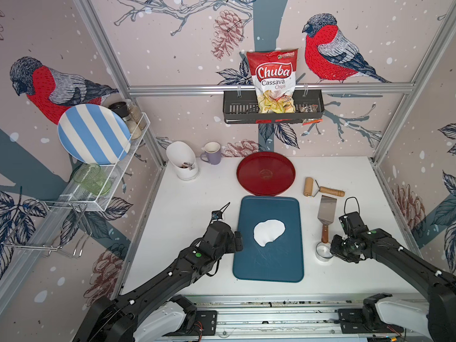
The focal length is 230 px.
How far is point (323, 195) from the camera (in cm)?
108.3
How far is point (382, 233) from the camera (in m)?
0.632
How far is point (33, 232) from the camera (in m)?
0.573
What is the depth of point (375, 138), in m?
1.210
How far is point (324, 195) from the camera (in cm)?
108.4
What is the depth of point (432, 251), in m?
0.899
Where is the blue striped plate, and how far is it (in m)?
(96, 134), 0.748 m
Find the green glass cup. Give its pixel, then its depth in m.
(91, 176), 0.719 m
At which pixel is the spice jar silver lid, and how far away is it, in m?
(135, 114), 0.869 m
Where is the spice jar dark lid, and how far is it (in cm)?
(122, 109), 80.2 cm
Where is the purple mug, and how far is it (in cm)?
(212, 154), 116.4 cm
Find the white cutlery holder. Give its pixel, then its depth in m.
(182, 154), 1.099 m
